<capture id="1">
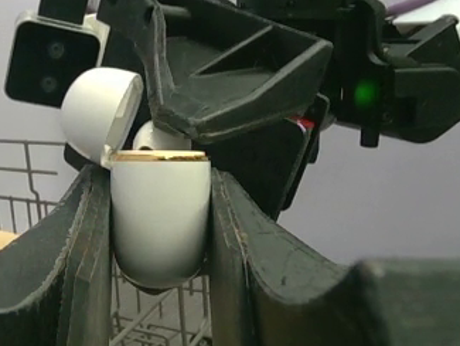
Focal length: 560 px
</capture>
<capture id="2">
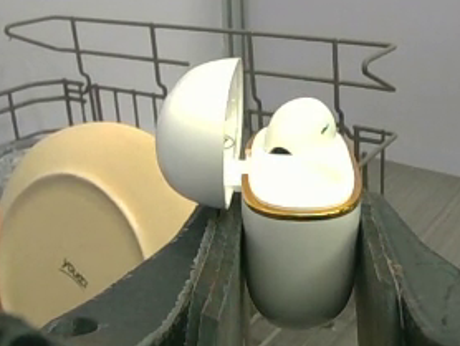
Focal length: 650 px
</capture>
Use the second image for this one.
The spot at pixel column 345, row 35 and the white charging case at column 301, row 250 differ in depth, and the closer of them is the white charging case at column 301, row 250.
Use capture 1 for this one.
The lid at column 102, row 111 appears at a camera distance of 12.2 centimetres.
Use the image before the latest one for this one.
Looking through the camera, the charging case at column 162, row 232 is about 11.5 centimetres away.
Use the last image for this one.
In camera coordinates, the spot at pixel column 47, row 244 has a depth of 43.1 centimetres.
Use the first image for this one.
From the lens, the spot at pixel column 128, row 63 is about 23.5 centimetres away.
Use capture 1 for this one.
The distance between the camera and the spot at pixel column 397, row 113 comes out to 30.2 centimetres.
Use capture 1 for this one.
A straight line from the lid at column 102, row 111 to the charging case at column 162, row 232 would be 3.0 centimetres long.
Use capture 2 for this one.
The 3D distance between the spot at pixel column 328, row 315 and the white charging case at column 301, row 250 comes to 1.7 centimetres.
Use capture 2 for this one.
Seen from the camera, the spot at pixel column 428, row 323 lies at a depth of 7.1 centimetres.
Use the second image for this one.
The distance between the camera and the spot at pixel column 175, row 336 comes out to 7.2 centimetres.
